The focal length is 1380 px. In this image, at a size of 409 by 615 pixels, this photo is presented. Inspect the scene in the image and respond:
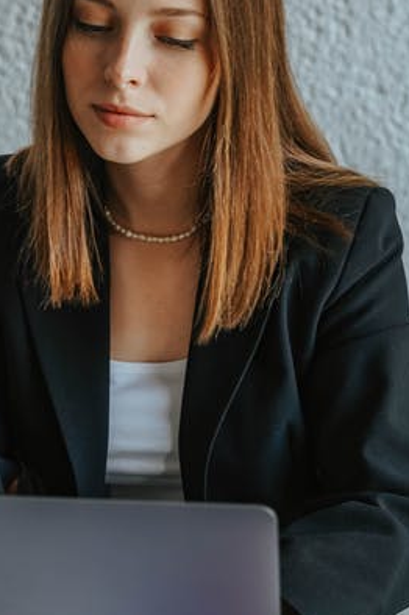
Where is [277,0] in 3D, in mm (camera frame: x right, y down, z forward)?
(72, -303, 1364)

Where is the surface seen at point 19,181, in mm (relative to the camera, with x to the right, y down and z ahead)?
(-202, -137, 1498)

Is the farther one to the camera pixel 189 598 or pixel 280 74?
pixel 280 74

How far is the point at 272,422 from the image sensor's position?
4.45 feet

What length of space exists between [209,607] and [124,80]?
0.65m

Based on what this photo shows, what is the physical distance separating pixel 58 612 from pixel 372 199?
759 mm

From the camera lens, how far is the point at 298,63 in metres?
2.13

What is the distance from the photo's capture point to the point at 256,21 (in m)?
1.33

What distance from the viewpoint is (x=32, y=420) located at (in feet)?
4.69

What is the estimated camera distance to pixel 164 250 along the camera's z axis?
1.45 m

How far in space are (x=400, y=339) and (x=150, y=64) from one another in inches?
14.1

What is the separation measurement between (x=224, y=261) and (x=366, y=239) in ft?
0.48

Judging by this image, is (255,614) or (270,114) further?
(270,114)

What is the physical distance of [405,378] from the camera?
1329mm

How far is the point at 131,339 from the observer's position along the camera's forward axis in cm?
142

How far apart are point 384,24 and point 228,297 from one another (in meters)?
0.89

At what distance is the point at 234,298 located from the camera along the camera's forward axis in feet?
4.46

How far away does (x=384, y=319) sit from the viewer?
4.47ft

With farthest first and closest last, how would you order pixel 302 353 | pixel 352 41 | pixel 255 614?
pixel 352 41, pixel 302 353, pixel 255 614

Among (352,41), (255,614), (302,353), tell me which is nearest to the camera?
(255,614)

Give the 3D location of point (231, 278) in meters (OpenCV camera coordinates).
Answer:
(0.03, -0.03, 1.35)

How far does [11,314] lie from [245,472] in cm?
29

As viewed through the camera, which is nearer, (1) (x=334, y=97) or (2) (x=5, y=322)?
(2) (x=5, y=322)
